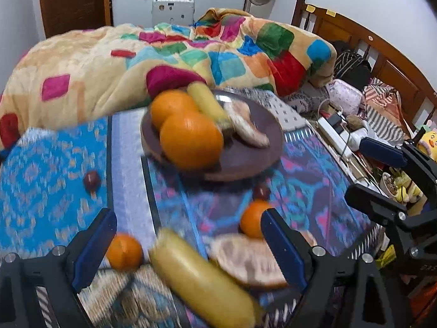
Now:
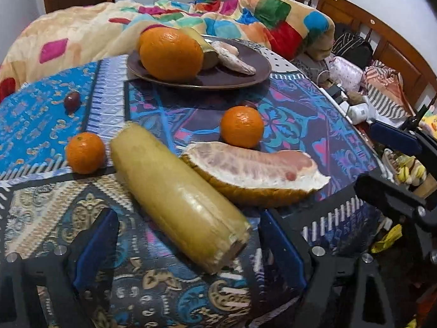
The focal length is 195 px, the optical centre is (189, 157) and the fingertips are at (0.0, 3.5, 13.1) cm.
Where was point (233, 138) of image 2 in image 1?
[252, 234]
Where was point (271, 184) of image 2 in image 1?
[280, 277]
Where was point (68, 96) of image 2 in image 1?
[87, 175]
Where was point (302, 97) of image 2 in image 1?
[310, 161]
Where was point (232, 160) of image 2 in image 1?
[251, 257]
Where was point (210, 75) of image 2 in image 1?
[226, 149]
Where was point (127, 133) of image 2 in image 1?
[166, 248]
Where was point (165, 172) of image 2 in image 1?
[204, 284]
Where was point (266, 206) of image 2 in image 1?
[276, 289]
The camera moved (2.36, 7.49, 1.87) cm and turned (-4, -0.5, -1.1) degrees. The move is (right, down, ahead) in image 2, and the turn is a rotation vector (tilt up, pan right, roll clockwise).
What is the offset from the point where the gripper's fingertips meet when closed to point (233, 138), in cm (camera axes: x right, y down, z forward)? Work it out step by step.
Match in image 1: (252, 234)
Lens distortion: too large to triangulate
Estimated depth ≈ 14.6 cm
Right of the camera = (x − centre x) × depth / focal length = (233 − 189) × 14.6 / 195 = 3.3 cm
Down from the camera = (y − centre y) × depth / focal length = (138 − 157) × 14.6 / 195 = -1.4 cm
From the fingertips = (right, down, depth) − fingertips = (3.3, -1.4, 14.6) − (0.0, 3.5, 13.1) = (3.3, -4.9, 1.5) cm
Between the fingers? no
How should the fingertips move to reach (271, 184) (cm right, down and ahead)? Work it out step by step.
Match in image 1: (280, 277)
Lens distortion: too large to triangulate
Estimated depth ≈ 11.2 cm
Right of the camera ≈ 5.1 cm
Down from the camera ≈ 1.7 cm
From the fingertips = (right, down, depth) − fingertips = (5.1, 1.7, 11.2) − (0.0, 3.5, 13.1) = (5.1, -1.8, -1.9) cm
Between the fingers? no
